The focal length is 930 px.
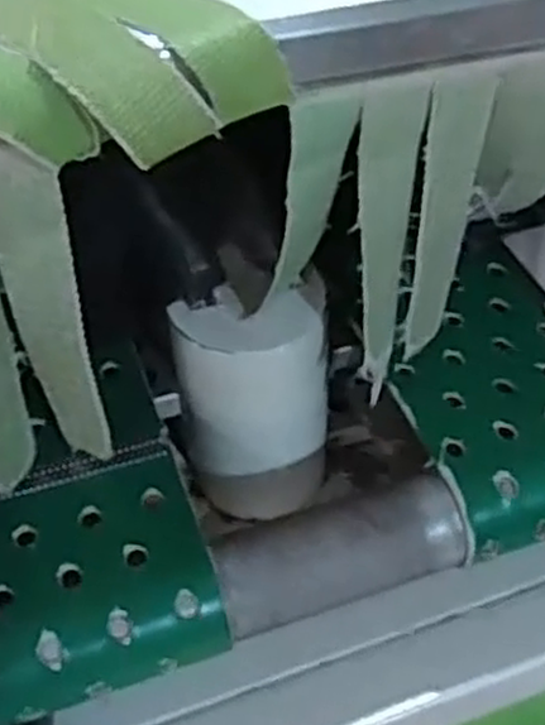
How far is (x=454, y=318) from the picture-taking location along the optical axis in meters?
0.630

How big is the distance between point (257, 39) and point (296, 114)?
4.6 cm

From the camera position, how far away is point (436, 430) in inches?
22.02

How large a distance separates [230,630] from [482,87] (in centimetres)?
30.8

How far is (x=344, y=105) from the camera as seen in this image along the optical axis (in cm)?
43.0

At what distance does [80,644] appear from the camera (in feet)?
1.583

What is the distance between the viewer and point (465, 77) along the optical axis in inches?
17.25

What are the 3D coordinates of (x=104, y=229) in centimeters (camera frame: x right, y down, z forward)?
(-11.9, -9.5, 67.4)

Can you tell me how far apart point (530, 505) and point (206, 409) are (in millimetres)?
205

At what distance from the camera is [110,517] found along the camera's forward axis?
20.50 inches

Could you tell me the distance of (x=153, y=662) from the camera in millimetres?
490

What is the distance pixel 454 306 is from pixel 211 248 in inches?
6.76

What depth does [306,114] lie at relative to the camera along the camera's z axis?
42.3 cm

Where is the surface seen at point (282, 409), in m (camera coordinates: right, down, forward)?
(0.007, 0.029, 0.567)

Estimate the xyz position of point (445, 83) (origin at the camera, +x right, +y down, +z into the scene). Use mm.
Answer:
(82, -131, 438)

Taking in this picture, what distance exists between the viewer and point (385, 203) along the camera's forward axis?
473mm
